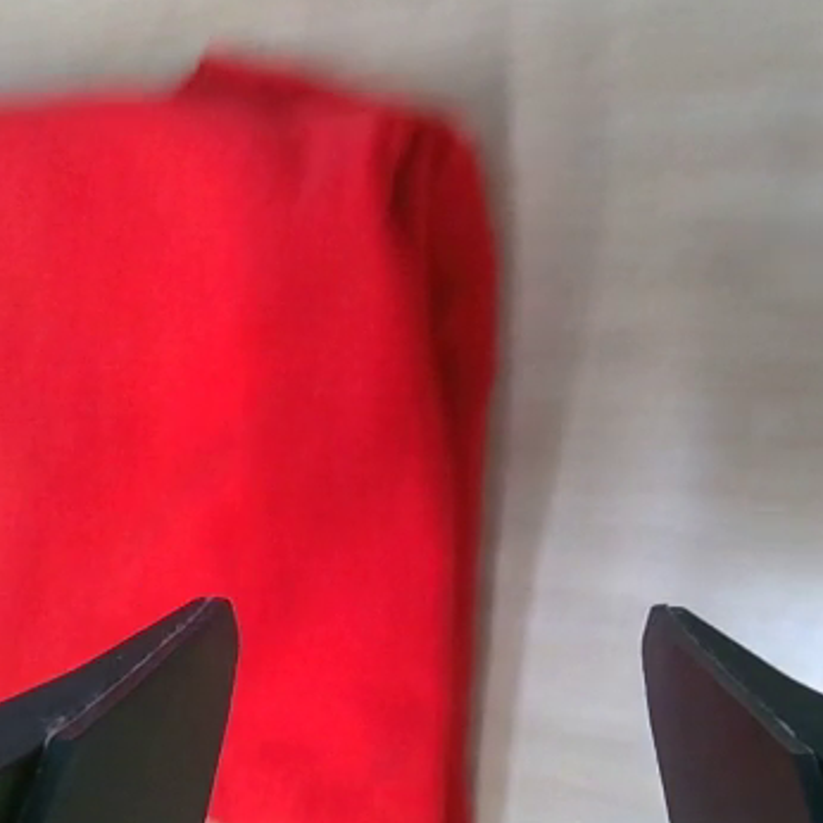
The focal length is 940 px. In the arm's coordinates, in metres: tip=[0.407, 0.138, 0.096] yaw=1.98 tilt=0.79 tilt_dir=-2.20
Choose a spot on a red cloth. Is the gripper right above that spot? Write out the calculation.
Red cloth: at (91, 362)
Spot straight below the gripper: (591, 522)
Offset right in the picture ~ -0.122 m
Offset up in the picture ~ 0.035 m
Picture right, in the arm's axes = (cos(yaw), sin(yaw)) = (cos(1.98), sin(1.98)) = (-0.398, 0.917)
Picture up, in the arm's axes = (-sin(yaw), cos(yaw)) = (-0.917, -0.398)
Move = offset right * picture right + offset up * picture up = -0.122 * (-0.398, 0.917) + 0.035 * (-0.917, -0.398) = (0.016, -0.126) m
New position = tip + move = (0.407, 0.138) + (0.016, -0.126) = (0.423, 0.012) m
Distance to move = sqrt(0.016**2 + (-0.126)**2) = 0.127 m
Lined up (within 0.02 m)? 0.127 >= 0.02, so no
